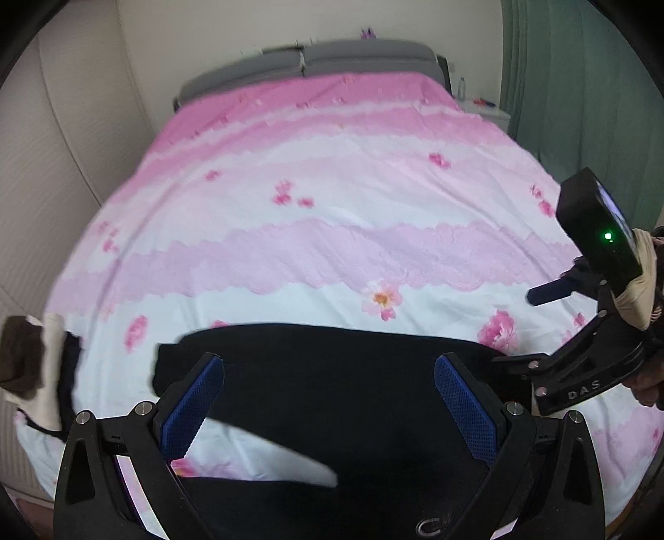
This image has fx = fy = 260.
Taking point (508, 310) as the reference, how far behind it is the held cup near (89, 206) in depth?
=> I don't see any held cup in this image.
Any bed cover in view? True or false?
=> true
